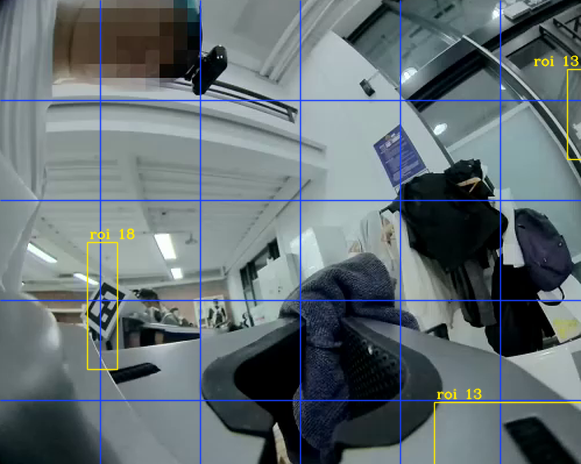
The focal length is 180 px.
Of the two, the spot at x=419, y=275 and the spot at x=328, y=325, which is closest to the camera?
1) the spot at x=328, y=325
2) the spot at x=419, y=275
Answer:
1
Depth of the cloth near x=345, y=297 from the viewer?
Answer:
0.3 ft.
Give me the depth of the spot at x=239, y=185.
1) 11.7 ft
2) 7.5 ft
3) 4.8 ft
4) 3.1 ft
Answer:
2
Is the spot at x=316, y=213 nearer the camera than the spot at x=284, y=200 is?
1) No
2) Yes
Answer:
2
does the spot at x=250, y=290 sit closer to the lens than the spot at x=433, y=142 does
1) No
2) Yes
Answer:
1
